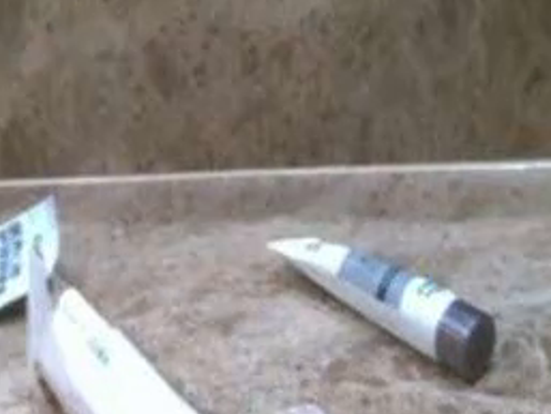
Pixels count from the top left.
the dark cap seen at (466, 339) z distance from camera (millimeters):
279
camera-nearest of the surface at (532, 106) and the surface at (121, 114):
surface at (532, 106)
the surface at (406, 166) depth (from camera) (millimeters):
423
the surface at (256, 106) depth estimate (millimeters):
436
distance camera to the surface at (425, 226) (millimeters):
377
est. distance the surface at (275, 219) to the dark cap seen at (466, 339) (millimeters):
150
